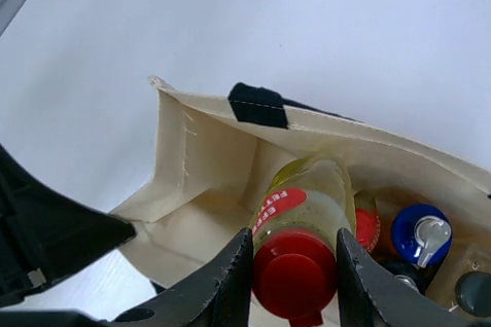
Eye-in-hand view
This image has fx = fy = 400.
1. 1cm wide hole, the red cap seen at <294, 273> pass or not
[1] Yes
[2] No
[2]
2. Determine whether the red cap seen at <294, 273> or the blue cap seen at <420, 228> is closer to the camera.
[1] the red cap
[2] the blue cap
[1]
